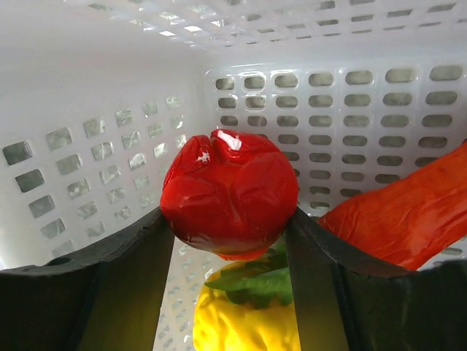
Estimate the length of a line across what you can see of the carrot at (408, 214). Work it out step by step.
Real size ≈ 3.2 cm
Opposite edges: (393, 183), (429, 258)
Size in the image = √((429 − 393)² + (258 − 183)²) = 83 px
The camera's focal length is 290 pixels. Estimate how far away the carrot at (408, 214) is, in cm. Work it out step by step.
Distance from the camera = focal length × real size ÷ size in the image = 290 × 3.2 ÷ 83 = 11.2 cm
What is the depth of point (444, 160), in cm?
11.3
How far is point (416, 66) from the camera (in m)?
0.113
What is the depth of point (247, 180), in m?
0.116
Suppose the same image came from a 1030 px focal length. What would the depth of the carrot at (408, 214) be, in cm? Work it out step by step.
Distance from the camera = focal length × real size ÷ size in the image = 1030 × 3.2 ÷ 83 = 39.7 cm
